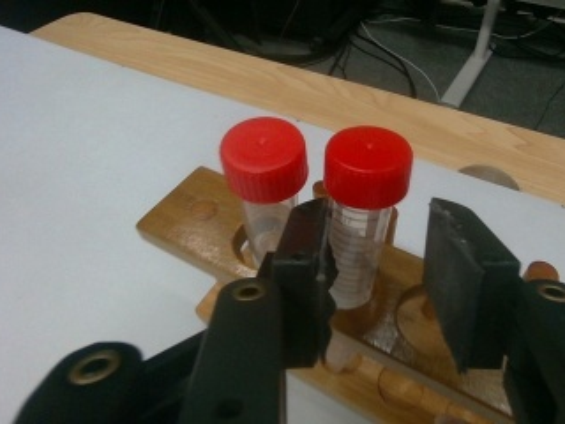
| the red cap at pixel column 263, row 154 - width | 0.8 inches. |
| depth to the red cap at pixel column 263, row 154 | 3.5 inches. |
